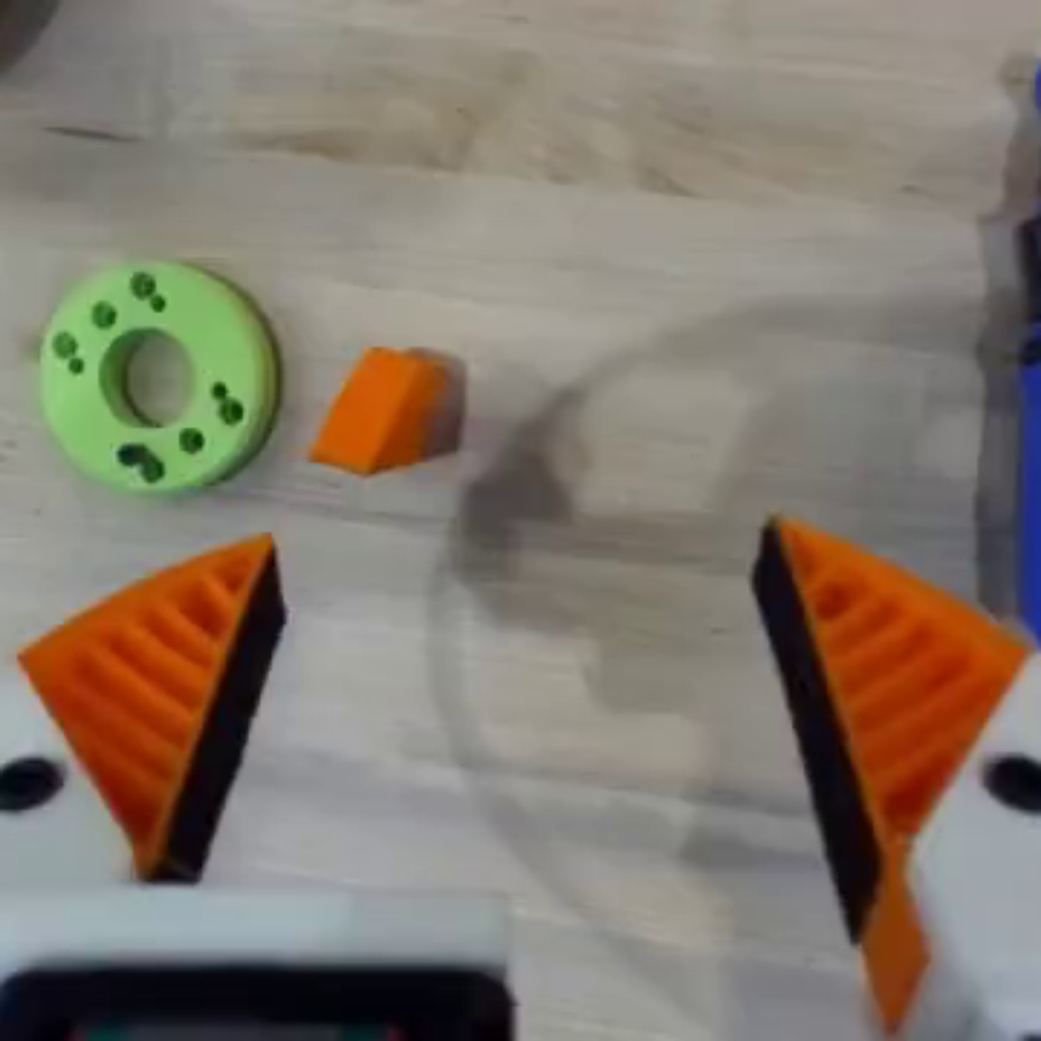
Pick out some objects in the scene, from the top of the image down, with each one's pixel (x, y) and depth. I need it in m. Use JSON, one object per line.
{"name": "green plastic ring", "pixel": [85, 348], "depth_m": 0.401}
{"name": "orange plastic block", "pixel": [383, 417], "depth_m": 0.329}

